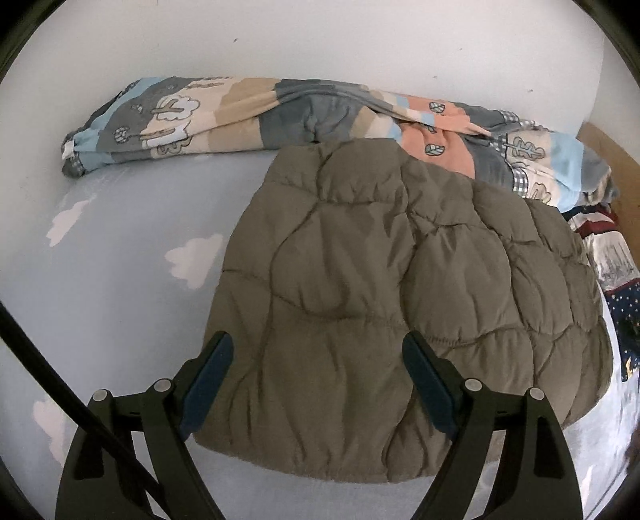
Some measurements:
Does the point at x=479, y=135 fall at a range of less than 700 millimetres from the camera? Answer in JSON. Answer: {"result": true}
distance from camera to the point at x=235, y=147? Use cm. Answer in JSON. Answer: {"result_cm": 44}
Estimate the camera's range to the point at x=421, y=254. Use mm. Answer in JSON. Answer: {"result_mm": 174}
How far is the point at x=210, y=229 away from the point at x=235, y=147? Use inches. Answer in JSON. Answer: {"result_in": 9}
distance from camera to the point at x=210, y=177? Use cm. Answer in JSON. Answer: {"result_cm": 40}
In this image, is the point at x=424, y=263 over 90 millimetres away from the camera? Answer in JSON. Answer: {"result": true}
